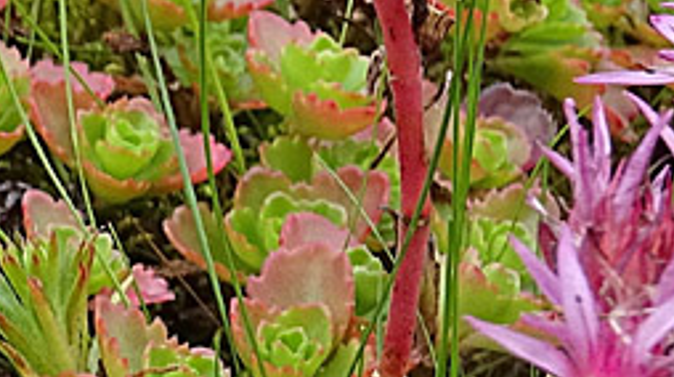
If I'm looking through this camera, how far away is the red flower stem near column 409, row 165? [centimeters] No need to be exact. Approximately 26 cm
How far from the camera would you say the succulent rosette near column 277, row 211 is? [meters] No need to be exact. Approximately 0.29 m
